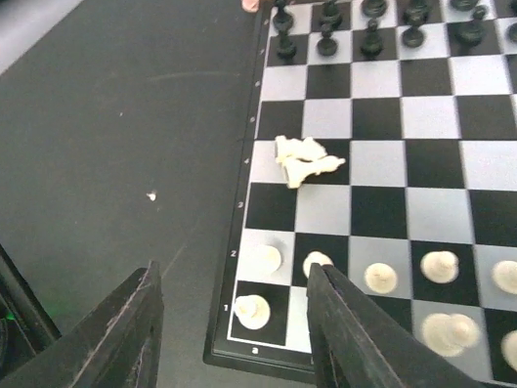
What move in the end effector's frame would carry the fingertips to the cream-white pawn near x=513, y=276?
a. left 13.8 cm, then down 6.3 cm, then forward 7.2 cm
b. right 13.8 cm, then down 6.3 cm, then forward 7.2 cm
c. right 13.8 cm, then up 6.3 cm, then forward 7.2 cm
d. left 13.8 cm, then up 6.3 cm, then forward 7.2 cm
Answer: b. right 13.8 cm, then down 6.3 cm, then forward 7.2 cm
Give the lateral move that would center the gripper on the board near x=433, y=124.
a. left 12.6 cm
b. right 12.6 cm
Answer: b. right 12.6 cm
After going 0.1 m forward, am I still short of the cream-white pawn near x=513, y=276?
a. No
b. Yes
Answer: a. No
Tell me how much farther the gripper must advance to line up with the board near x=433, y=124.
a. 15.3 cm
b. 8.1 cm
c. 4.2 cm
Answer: a. 15.3 cm
